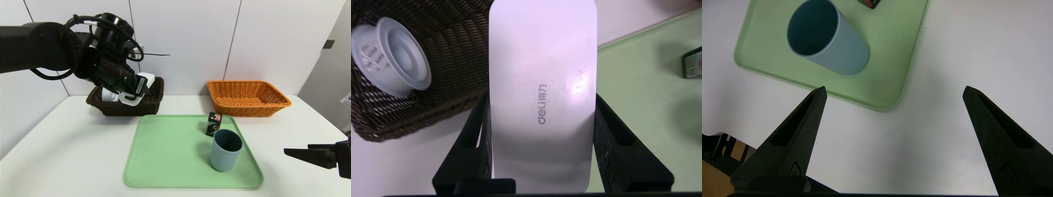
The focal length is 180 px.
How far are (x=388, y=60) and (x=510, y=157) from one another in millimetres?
200

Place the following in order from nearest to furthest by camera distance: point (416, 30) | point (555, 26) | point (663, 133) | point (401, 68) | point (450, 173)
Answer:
1. point (450, 173)
2. point (555, 26)
3. point (401, 68)
4. point (663, 133)
5. point (416, 30)

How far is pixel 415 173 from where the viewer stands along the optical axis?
12.16 inches

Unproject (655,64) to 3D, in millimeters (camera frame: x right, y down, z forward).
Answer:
(210, -58, 285)

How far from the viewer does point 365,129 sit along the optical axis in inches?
8.54

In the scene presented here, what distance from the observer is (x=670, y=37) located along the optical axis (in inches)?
11.33

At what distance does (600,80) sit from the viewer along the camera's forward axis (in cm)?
29.2

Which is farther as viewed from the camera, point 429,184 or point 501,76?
point 429,184

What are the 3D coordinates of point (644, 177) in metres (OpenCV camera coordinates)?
(0.047, 0.031, 0.069)

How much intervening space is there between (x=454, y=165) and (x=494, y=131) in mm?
42

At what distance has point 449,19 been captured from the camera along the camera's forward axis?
1.010ft

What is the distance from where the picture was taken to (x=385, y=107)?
0.815 ft

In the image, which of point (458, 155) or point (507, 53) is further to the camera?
point (507, 53)

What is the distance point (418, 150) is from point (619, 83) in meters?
0.364

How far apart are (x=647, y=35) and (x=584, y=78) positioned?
0.264 meters

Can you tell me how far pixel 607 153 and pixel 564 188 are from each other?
0.045 m

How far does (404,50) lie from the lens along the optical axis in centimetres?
24.2

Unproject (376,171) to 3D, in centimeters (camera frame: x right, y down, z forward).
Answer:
(-27.1, 13.0, 31.7)

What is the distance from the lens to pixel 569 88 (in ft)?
0.356

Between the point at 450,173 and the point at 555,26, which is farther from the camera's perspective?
the point at 555,26

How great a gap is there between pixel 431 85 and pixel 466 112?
0.081 m

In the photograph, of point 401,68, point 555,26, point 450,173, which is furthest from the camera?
point 401,68

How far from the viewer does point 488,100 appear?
0.380ft
